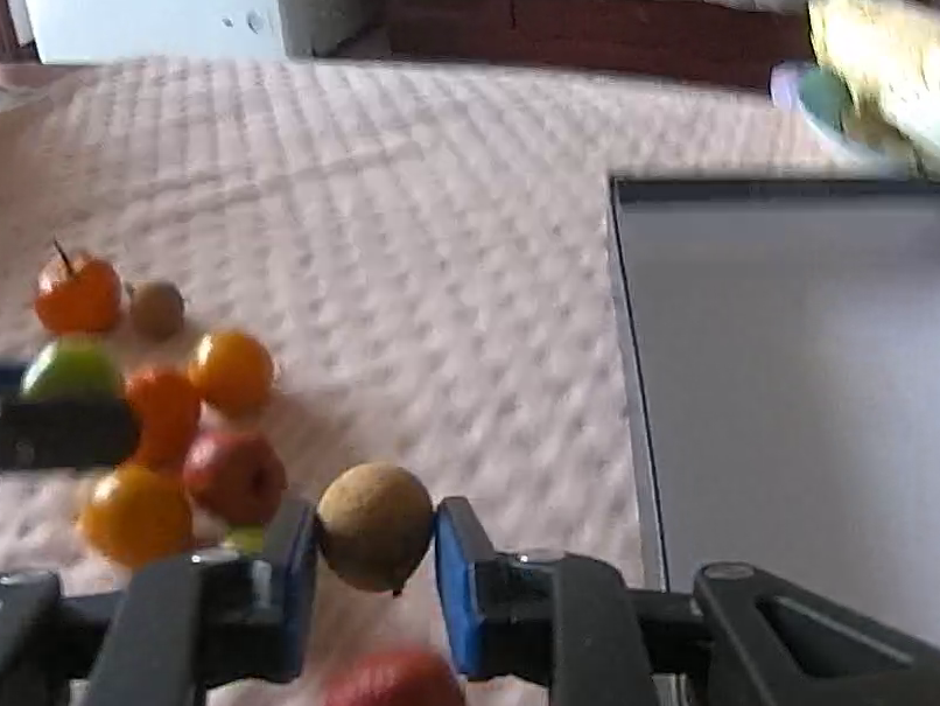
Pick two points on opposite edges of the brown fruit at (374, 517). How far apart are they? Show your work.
Actual size ~ 2.1 cm
Edges: (366, 590), (381, 462)
Apparent size = sqrt((381 - 366)**2 + (590 - 462)**2) = 129 px
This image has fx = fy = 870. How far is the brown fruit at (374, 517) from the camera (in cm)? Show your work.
Distance = focal length * actual size / apparent size = 870 * 2.1 / 129 = 14.2 cm
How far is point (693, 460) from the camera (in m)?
0.265
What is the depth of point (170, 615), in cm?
8.1
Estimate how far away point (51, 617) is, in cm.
8.2
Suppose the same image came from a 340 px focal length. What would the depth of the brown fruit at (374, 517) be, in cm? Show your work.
Distance = focal length * actual size / apparent size = 340 * 2.1 / 129 = 5.5 cm
